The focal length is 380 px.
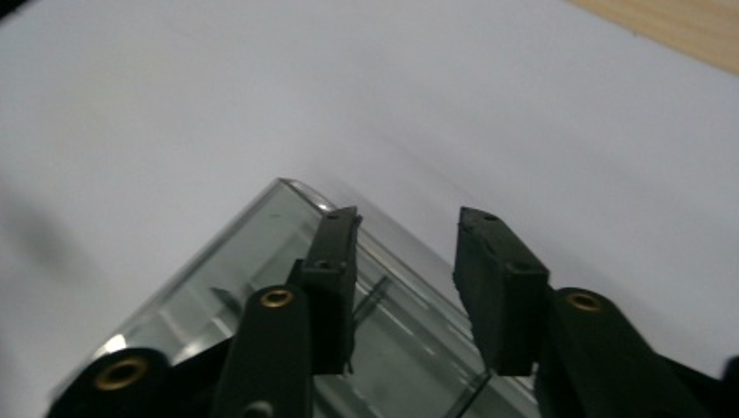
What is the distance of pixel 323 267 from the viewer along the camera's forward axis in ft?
0.255

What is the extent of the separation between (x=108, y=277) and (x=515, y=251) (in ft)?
0.763

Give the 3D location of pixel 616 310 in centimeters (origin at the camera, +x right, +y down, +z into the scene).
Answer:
(4.3, 1.8, 6.5)

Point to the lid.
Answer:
[288,262]

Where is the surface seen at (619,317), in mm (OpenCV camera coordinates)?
(42, 18, 63)

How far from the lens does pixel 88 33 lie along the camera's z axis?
11.95 inches

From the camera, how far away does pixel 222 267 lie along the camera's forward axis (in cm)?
17.4

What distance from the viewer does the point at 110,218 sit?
23.5 cm

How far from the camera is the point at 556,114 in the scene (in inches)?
8.61

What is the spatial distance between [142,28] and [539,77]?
29.7cm

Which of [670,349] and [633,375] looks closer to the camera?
[633,375]

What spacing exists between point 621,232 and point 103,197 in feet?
0.992

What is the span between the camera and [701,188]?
19.2cm

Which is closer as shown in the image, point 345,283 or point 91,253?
point 345,283

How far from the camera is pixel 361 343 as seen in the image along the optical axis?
185 millimetres

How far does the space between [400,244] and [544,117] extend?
0.371 ft

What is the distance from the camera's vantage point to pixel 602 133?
21.1 centimetres

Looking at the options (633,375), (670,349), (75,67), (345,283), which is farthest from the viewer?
(75,67)
